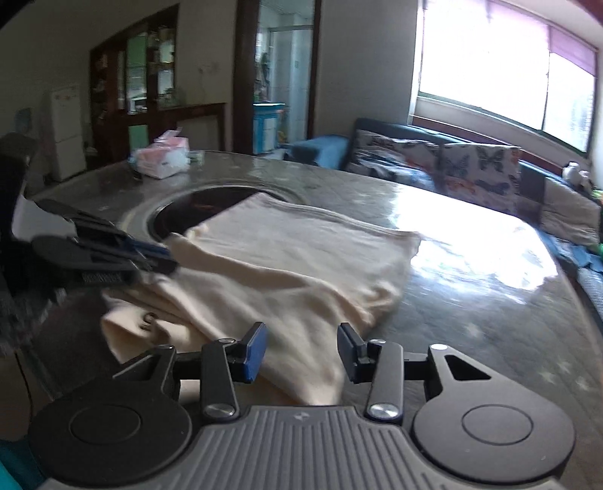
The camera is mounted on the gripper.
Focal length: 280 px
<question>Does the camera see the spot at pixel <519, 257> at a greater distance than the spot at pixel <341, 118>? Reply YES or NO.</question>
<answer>NO</answer>
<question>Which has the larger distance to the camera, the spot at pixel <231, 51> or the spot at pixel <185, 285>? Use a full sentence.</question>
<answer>Checking the spot at pixel <231, 51> against the spot at pixel <185, 285>, the farther from the camera turns out to be the spot at pixel <231, 51>.</answer>
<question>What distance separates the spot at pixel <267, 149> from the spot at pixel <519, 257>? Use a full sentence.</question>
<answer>As the crow flies, the spot at pixel <267, 149> to the spot at pixel <519, 257> is 3.66 m.</answer>
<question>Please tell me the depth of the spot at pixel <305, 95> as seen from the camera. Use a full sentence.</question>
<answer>From the lens, the spot at pixel <305, 95> is about 4.10 m away.</answer>
